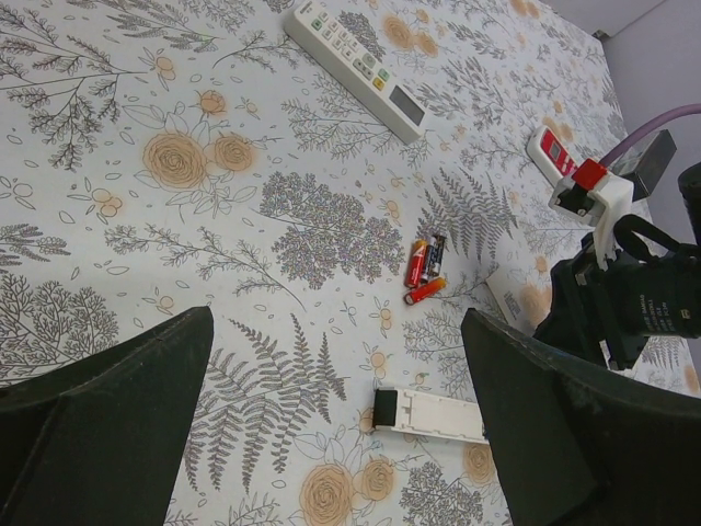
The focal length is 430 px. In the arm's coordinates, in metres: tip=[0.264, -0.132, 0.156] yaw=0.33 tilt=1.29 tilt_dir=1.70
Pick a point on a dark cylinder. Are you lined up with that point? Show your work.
Dark cylinder: pixel (690, 180)
Spot straight below the gripper: (211, 362)
Gap right in the image: about 0.217 m
Gap up in the image: about 0.103 m
Image right, in the arm's axes = (cos(yaw), sin(yaw)) = (cos(0.33), sin(0.33)) = (0.946, 0.324)
Image up, in the arm's axes = (-sin(yaw), cos(yaw)) = (-0.324, 0.946)
Move = gap right * image right + gap up * image up = 0.217 * (0.946, 0.324) + 0.103 * (-0.324, 0.946) = (0.172, 0.168) m
New position = tip + move = (0.264, -0.132) + (0.172, 0.168) = (0.436, 0.036) m
Length of the move = sqrt(0.172^2 + 0.168^2) = 0.240 m
Lined up (within 0.02 m)? 0.240 >= 0.02, so no
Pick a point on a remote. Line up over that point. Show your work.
Remote: pixel (312, 27)
Spot straight below the gripper: (211, 362)
Gap right in the image: about 0.043 m
Gap up in the image: about 0.267 m
Image right, in the arm's axes = (cos(yaw), sin(yaw)) = (cos(0.33), sin(0.33)) = (0.946, 0.324)
Image up, in the arm's axes = (-sin(yaw), cos(yaw)) = (-0.324, 0.946)
Move = gap right * image right + gap up * image up = 0.043 * (0.946, 0.324) + 0.267 * (-0.324, 0.946) = (-0.046, 0.267) m
New position = tip + move = (0.264, -0.132) + (-0.046, 0.267) = (0.218, 0.135) m
Length of the move = sqrt((-0.046)^2 + 0.267^2) = 0.271 m
Already lined up (within 0.02 m)? 0.271 >= 0.02, so no
